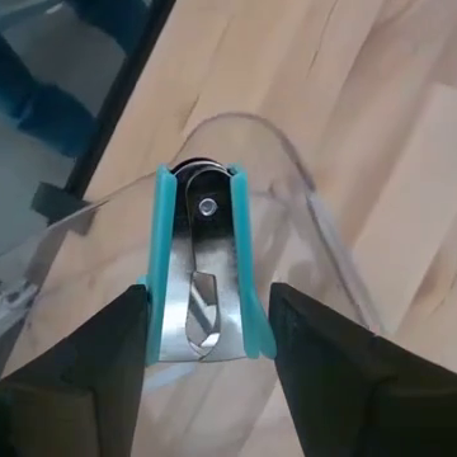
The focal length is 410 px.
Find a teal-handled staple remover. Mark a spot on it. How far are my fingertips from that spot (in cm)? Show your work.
Where the fingertips would meet: pixel (212, 301), depth ≈ 10.9 cm
Teal-handled staple remover: pixel (208, 325), depth ≈ 10.1 cm
Forward = object depth − fingertip depth = 10.1 − 10.9 = -0.8 cm
Right of the fingertips ≈ -0.2 cm
Down from the fingertips ≈ 0.5 cm
Straight-line distance = √(forward² + right² + down²) = √((-0.8)² + (-0.2)² + 0.5²) = 1.0 cm
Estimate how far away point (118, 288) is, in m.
0.313
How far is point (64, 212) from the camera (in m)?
0.331
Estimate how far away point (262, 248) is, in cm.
27.8
